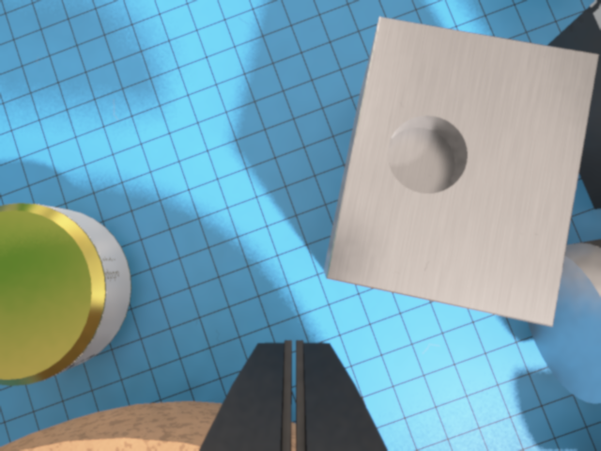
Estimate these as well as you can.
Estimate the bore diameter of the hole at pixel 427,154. Approx. 0.028 metres
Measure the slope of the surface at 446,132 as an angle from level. Approx. 90 degrees
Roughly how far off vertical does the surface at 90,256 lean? Approx. 45 degrees
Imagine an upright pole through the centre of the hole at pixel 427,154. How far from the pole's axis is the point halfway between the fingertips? Approx. 0.074 metres
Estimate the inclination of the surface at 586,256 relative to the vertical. Approx. 30 degrees
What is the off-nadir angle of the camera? Approx. 5 degrees
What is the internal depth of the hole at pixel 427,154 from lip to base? Approx. 0.014 metres
